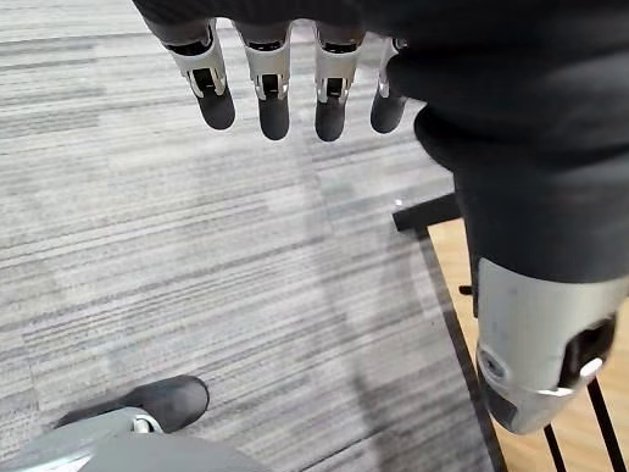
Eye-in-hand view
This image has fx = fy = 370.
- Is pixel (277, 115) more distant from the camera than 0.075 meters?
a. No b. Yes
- b
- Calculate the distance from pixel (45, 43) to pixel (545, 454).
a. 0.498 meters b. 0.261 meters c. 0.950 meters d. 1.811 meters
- c
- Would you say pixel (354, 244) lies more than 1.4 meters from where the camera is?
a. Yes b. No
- b
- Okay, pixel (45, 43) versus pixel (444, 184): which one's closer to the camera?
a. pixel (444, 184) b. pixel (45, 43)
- b
